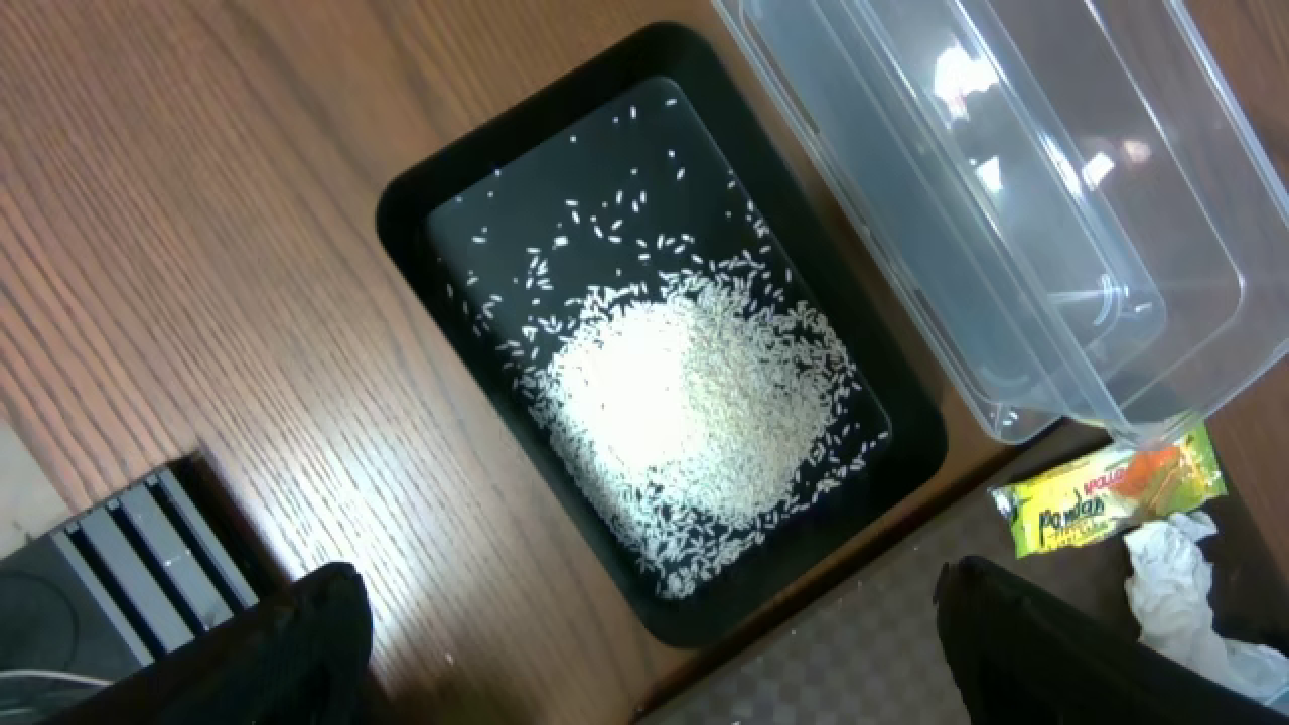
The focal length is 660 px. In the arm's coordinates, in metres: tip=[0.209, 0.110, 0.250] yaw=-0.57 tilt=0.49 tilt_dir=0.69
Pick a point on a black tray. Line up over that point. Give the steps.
Black tray: at (659, 61)
Spot straight below the gripper: (569, 431)
Gap right in the image ≈ 0.044 m
Gap up in the image ≈ 0.198 m
Image right, in the arm's axes = (cos(yaw), sin(yaw)) = (cos(-0.57), sin(-0.57)) = (0.842, -0.540)
Image up, in the arm's axes = (-sin(yaw), cos(yaw)) = (0.540, 0.842)
Move = gap right × image right + gap up × image up = 0.044 × (0.842, -0.540) + 0.198 × (0.540, 0.842) = (0.144, 0.143) m
Target = tip + move = (0.209, 0.110) + (0.144, 0.143) = (0.353, 0.253) m
Length of the move = √(0.144² + 0.143²) = 0.203 m
Already lined up (within 0.02 m)? 0.203 ≥ 0.02, so no
